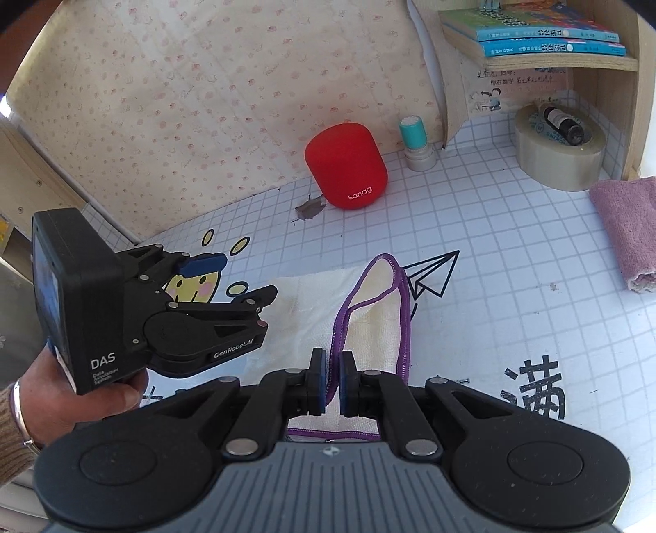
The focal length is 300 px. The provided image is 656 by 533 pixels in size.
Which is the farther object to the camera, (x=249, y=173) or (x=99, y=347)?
(x=249, y=173)

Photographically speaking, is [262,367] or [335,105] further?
[335,105]

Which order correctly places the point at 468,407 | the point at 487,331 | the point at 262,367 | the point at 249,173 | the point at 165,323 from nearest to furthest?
the point at 468,407, the point at 165,323, the point at 487,331, the point at 262,367, the point at 249,173

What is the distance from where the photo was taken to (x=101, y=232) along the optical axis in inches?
18.01

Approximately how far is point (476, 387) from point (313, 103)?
330 millimetres

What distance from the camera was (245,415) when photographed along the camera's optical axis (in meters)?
0.07

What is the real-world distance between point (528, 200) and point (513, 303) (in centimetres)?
11.8

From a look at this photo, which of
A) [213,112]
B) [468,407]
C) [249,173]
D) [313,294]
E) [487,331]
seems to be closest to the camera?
[468,407]

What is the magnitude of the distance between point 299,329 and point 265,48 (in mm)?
296

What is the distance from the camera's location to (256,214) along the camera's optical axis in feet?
1.35

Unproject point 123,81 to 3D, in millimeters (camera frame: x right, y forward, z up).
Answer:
(-257, 249, 253)

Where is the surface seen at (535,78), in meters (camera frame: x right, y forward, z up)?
(0.229, 0.223, 0.231)

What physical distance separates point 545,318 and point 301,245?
10.16 inches

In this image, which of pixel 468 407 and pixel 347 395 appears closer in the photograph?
pixel 468 407

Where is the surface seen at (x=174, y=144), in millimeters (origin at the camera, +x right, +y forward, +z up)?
(-218, 353, 196)

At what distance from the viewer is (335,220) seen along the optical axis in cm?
34.2

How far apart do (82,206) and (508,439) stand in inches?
25.49

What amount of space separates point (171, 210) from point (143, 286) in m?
0.34

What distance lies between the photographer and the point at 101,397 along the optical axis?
13.9 centimetres

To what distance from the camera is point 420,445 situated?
2.19 inches

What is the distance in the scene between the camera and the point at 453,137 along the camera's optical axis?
31.6 centimetres

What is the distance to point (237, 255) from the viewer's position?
14.97 inches

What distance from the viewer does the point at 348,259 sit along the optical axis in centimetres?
30.4
